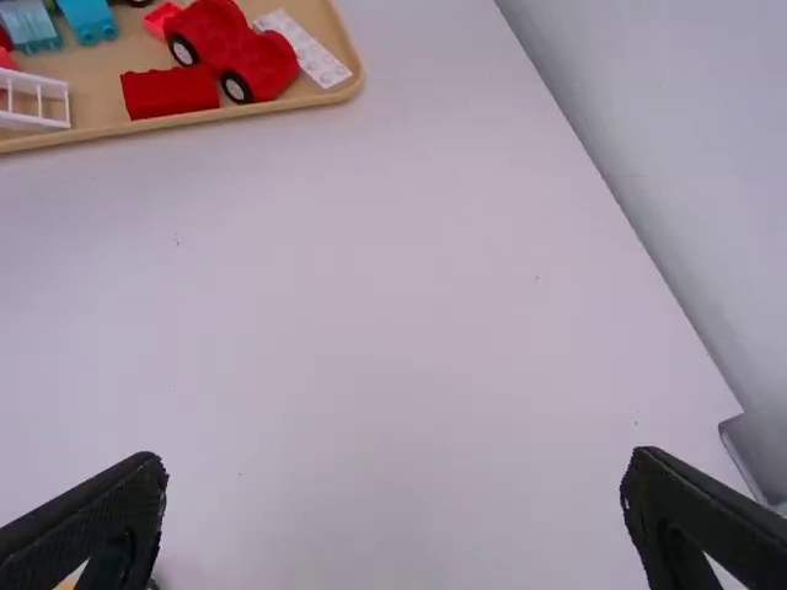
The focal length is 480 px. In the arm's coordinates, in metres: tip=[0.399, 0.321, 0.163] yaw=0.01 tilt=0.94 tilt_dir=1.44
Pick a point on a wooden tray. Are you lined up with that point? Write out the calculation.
Wooden tray: pixel (338, 42)
Going straight down, the gripper lands at: (337, 522)
Offset right in the image: about -0.018 m
Offset up in the image: about 0.386 m
Image right, in the arm's axes = (cos(yaw), sin(yaw)) = (cos(0.01), sin(0.01)) = (1.000, 0.010)
Image up, in the arm's axes = (-sin(yaw), cos(yaw)) = (-0.010, 1.000)
Move = offset right * image right + offset up * image up = -0.018 * (1.000, 0.010) + 0.386 * (-0.010, 1.000) = (-0.022, 0.386) m
New position = tip + move = (0.399, 0.321) + (-0.022, 0.386) = (0.377, 0.707) m
Length of the move = sqrt((-0.022)^2 + 0.386^2) = 0.387 m
Lined up (within 0.02 m)? 0.387 >= 0.02, so no
